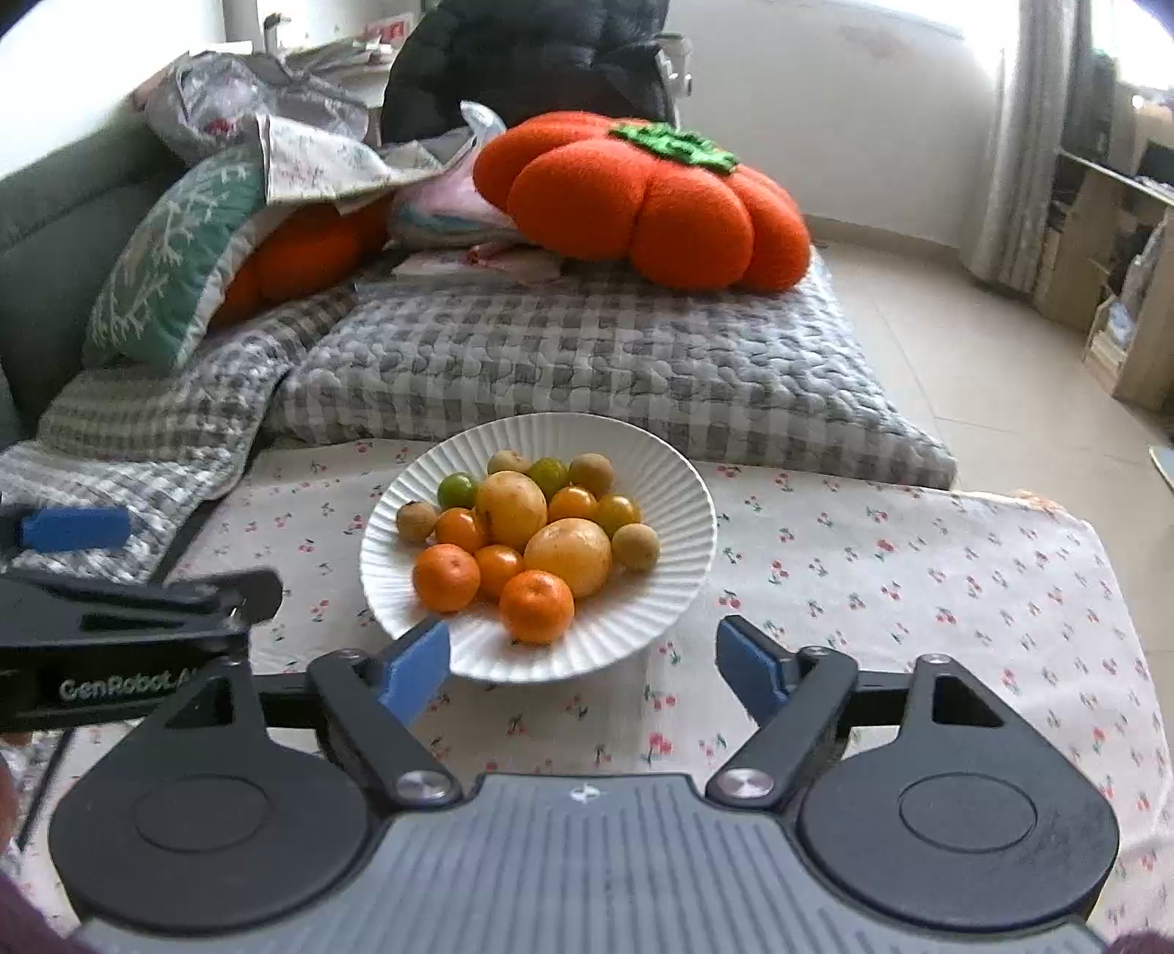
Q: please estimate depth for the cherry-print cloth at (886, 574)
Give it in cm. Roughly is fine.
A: It's roughly 33 cm from the lens.
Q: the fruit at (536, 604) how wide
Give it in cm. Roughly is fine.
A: Around 4 cm across.
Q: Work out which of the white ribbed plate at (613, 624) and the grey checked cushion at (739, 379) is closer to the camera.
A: The white ribbed plate is nearer the lens.
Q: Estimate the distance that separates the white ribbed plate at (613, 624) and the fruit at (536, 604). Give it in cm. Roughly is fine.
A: Somewhere around 4 cm.
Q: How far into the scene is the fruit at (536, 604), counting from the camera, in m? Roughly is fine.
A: About 0.27 m.
